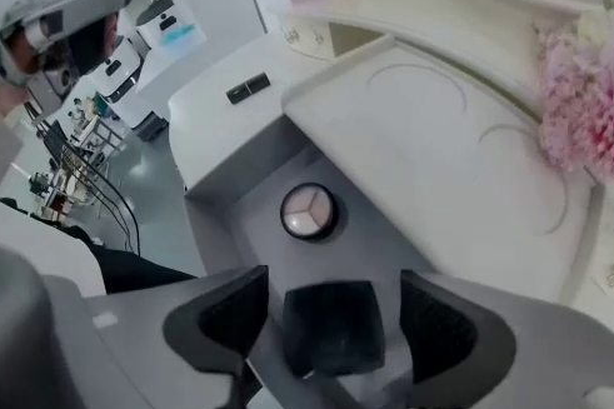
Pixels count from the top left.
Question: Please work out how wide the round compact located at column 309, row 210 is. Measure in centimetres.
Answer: 5.0

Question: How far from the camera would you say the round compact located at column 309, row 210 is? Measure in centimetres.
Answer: 15.8

